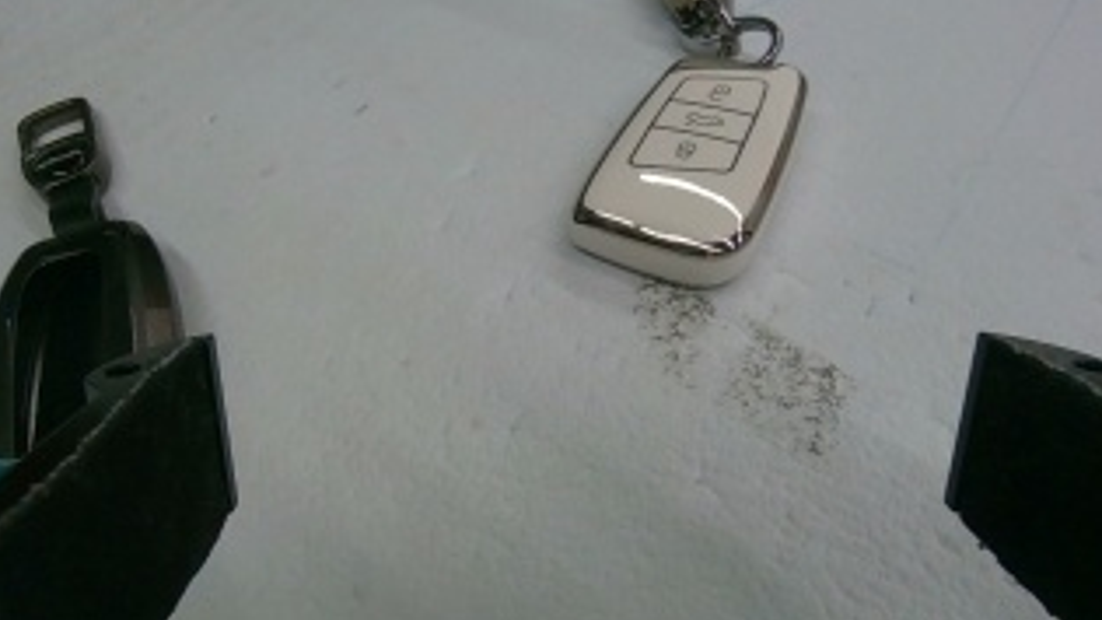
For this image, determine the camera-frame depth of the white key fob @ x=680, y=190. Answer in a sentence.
Relative to the camera, the white key fob @ x=680, y=190 sits at a depth of 6.5 inches.
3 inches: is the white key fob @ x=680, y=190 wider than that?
no
